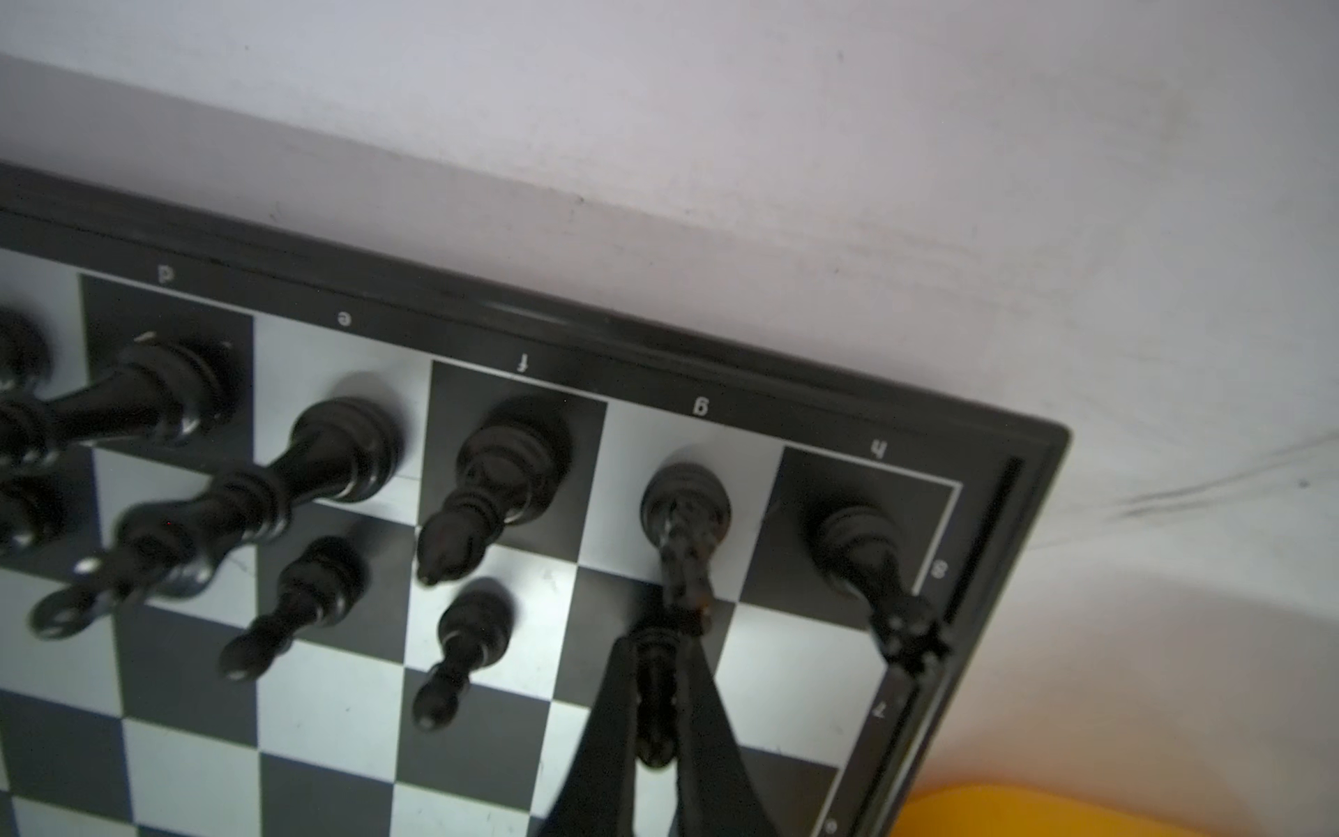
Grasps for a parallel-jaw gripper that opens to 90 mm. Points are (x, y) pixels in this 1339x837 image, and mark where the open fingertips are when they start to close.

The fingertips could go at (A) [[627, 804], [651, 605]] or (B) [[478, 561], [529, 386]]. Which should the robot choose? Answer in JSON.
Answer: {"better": "B", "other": "misses"}

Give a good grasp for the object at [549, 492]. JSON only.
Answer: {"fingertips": [[428, 415], [579, 538]]}

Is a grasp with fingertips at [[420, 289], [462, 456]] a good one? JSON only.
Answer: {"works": false, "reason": "misses"}

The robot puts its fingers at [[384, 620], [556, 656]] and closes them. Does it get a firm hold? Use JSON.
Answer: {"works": true}

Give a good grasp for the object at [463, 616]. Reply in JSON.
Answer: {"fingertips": [[394, 596], [546, 679]]}

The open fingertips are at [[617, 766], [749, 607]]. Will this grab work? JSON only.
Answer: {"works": false, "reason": "misses"}

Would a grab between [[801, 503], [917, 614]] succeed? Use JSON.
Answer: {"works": true}

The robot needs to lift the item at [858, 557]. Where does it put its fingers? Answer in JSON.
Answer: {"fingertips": [[781, 659], [964, 442]]}

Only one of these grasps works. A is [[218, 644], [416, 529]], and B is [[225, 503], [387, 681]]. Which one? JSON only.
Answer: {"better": "B", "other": "blocked"}

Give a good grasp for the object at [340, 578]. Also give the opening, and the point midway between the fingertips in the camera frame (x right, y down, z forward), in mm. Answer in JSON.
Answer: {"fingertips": [[303, 642], [325, 543]], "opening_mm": 26, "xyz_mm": [-72, 40, 100]}

